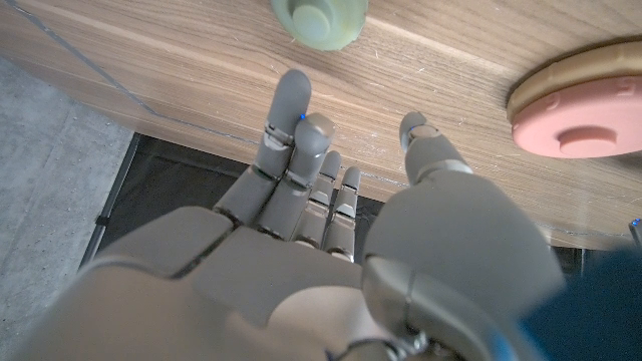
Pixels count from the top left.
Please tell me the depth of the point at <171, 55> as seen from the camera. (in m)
0.262
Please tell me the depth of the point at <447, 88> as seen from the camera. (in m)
0.201
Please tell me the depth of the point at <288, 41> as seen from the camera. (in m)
0.195
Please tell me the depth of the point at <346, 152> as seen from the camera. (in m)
0.416
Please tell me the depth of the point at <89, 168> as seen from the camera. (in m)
0.619
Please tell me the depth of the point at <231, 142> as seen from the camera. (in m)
0.542
